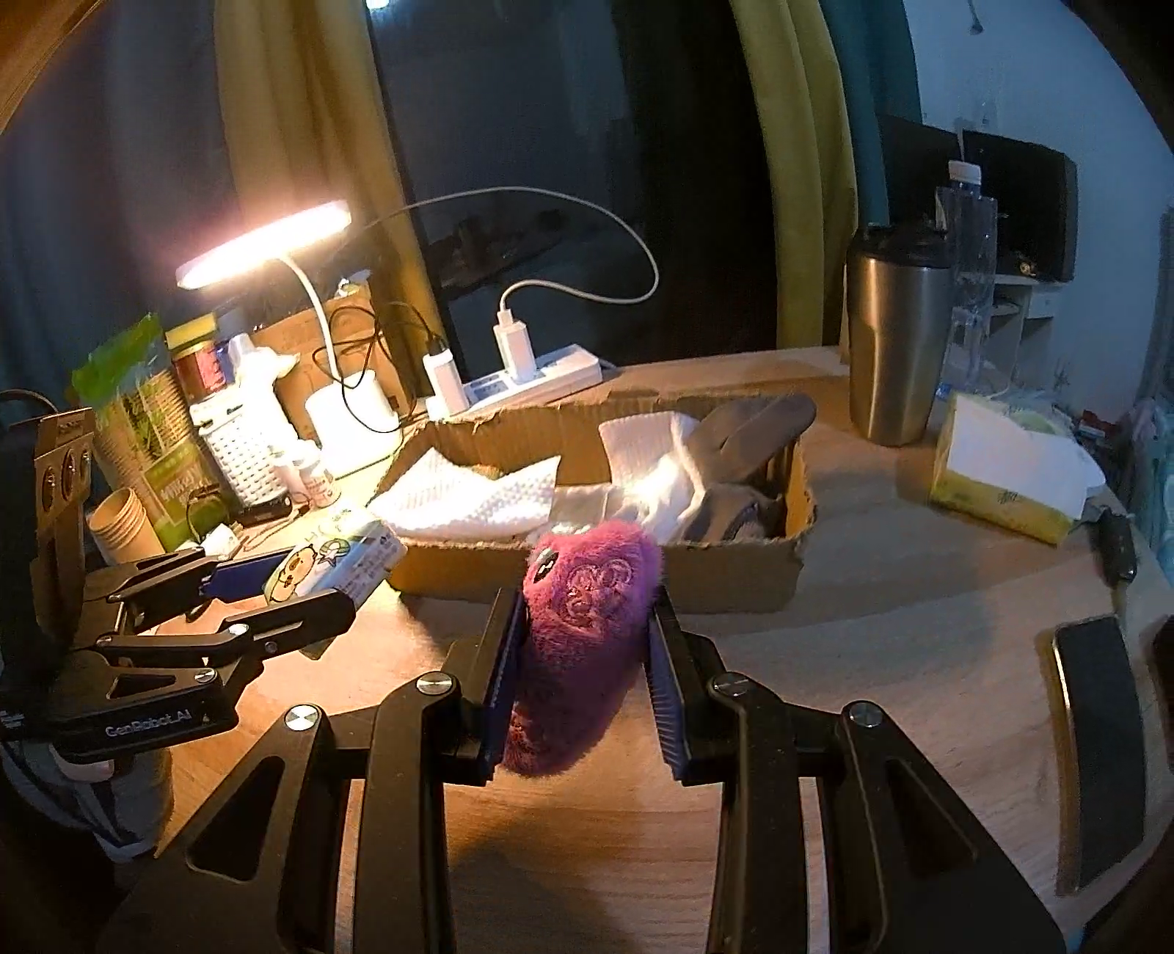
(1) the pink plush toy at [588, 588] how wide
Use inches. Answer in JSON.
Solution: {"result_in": 1.1}
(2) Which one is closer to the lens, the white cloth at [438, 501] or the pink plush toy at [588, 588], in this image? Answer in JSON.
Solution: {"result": "pink plush toy"}
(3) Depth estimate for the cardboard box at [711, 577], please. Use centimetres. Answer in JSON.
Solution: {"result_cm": 20.8}
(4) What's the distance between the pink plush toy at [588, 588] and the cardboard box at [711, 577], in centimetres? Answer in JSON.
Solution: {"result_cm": 11.8}
